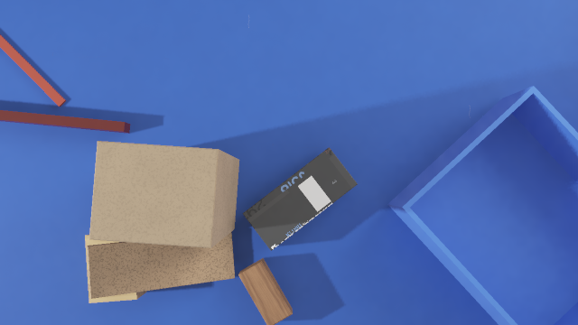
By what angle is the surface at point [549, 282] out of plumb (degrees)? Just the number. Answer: 90
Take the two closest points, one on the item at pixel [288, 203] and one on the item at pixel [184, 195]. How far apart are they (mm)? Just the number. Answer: 10
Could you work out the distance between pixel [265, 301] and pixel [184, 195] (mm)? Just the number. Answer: 204
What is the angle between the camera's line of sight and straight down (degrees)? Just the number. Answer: 2
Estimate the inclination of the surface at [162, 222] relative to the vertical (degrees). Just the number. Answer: 90
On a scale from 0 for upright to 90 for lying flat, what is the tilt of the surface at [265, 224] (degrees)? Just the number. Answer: 90
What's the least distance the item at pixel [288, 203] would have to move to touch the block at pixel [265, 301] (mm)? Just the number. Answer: 15
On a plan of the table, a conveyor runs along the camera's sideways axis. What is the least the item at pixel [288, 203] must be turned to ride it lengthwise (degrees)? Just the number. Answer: 38
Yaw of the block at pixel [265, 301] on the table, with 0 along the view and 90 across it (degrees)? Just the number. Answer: 30
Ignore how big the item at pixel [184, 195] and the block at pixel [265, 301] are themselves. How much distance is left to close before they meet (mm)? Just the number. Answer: 43
